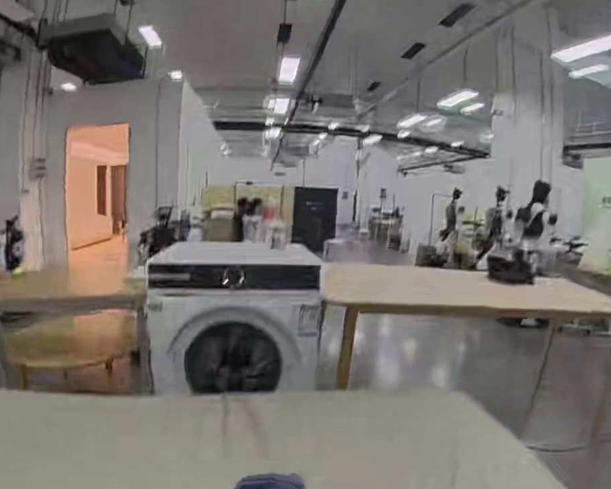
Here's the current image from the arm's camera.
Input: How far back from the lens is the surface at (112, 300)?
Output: The range from the camera to the surface at (112, 300) is 122.8 cm.
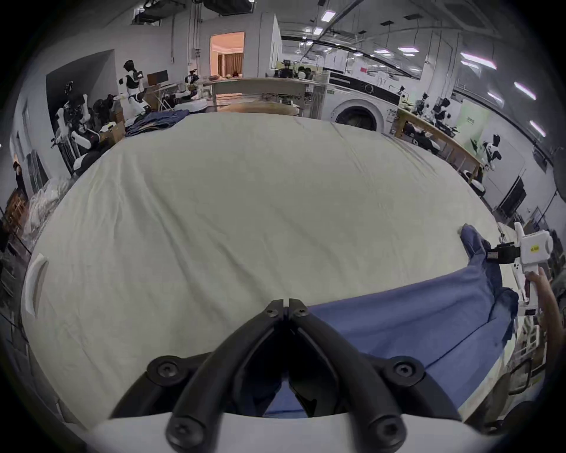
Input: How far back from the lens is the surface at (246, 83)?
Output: The range from the camera to the surface at (246, 83) is 89.1 cm.
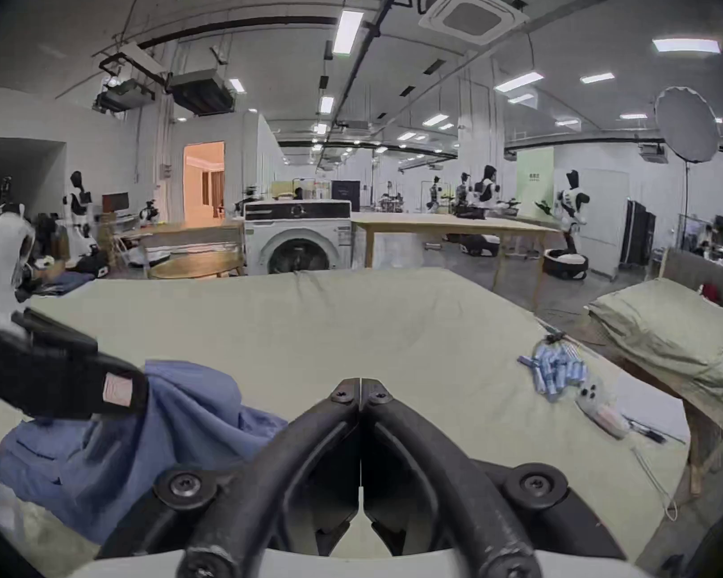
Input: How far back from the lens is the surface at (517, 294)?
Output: The range from the camera to the surface at (517, 294) is 236.4 cm.
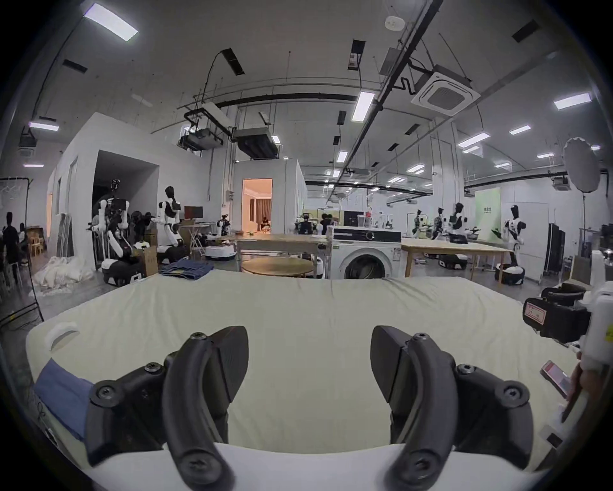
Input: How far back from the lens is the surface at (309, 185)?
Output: The range from the camera to the surface at (309, 185) is 843.4 cm.
